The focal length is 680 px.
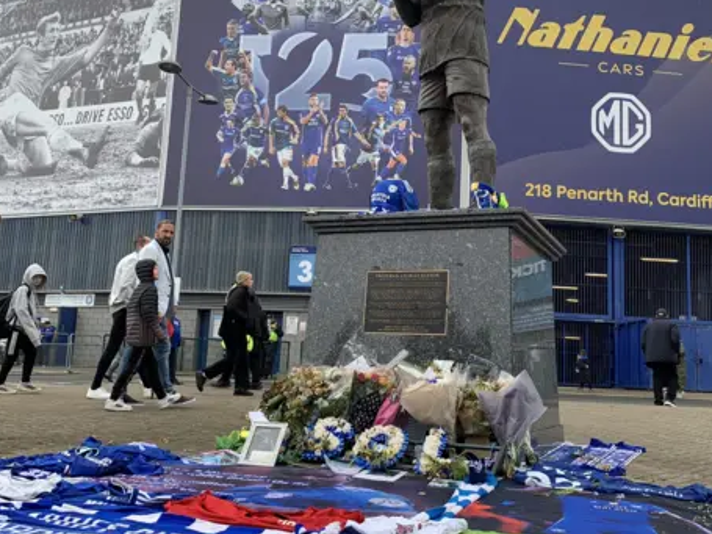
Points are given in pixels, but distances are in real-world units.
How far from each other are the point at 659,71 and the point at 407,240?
22.9m

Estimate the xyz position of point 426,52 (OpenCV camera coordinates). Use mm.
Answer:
(615, -1862, 5877)

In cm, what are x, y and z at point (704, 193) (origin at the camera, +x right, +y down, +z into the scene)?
(1242, -262, 2338)

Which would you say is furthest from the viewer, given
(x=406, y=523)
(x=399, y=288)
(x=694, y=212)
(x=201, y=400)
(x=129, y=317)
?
(x=694, y=212)

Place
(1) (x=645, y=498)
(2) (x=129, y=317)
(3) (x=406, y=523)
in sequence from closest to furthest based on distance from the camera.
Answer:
(3) (x=406, y=523) → (1) (x=645, y=498) → (2) (x=129, y=317)

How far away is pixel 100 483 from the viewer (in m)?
3.27

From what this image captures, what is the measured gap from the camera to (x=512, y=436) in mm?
3810

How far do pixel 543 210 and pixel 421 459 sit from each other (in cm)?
2103

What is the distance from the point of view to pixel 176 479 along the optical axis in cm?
357

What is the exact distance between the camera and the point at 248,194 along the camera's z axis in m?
25.8

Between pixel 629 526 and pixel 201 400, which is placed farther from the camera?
pixel 201 400

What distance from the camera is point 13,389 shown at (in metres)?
9.88

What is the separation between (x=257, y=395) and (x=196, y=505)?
8.60 metres

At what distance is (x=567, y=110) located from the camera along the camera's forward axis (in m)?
24.0

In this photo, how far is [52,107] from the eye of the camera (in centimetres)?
2973

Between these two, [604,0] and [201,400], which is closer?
[201,400]

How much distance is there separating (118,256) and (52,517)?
25.8m

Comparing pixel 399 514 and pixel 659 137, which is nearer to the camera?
pixel 399 514

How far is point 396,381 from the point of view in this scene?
4.35 metres

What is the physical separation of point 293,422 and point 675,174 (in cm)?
2278

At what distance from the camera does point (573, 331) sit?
2438cm

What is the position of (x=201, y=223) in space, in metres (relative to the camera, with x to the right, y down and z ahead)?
(-5.80, -1.65, 26.20)

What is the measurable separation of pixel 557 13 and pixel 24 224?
23190mm
